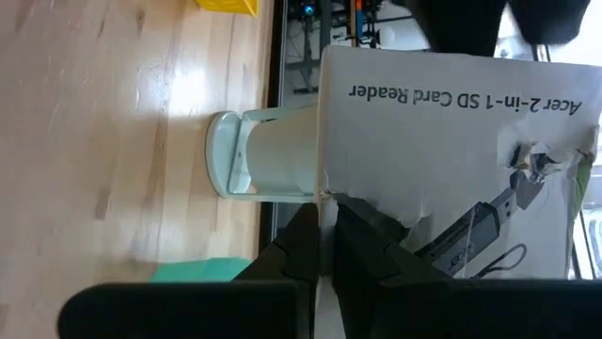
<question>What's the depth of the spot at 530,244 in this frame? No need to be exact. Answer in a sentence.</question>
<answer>I'd estimate 106 mm.</answer>
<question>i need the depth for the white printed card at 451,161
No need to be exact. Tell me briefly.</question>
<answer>About 103 mm from the camera.</answer>
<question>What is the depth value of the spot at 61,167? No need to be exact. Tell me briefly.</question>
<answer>Somewhere near 173 mm.</answer>
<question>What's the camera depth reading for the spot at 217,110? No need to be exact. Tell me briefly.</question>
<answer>About 349 mm from the camera.</answer>
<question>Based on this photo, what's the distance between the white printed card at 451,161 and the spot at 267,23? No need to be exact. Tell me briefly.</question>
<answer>Looks like 502 mm.</answer>
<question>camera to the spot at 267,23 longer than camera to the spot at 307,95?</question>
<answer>Nope.</answer>
